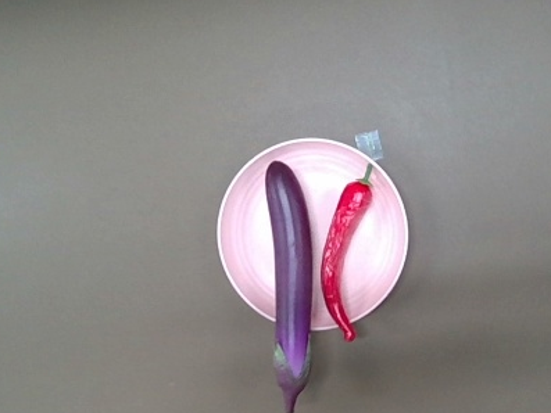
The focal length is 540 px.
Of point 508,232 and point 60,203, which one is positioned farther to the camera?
point 60,203

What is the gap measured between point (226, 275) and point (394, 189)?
0.207 metres

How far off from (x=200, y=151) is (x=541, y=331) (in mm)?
407

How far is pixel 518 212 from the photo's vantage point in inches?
20.70

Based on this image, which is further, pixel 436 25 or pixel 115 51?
pixel 115 51

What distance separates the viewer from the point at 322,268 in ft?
1.760

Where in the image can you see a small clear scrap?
(371, 144)

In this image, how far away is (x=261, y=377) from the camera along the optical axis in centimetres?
59.2

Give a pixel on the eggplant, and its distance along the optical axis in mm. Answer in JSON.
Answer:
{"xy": [290, 277], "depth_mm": 522}

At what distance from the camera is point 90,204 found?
0.627 meters

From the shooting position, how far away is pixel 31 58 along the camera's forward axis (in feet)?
2.086

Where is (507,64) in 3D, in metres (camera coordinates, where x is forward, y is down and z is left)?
(0.524, -0.140, -0.229)

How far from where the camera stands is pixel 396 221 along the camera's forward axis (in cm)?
53.7

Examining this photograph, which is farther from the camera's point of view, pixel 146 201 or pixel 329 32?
pixel 146 201

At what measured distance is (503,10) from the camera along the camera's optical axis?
524 millimetres

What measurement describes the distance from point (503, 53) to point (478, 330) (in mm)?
281

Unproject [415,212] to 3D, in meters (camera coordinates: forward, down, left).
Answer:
(0.549, 0.007, -0.145)

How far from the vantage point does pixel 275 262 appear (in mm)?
540

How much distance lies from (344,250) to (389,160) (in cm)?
10.4
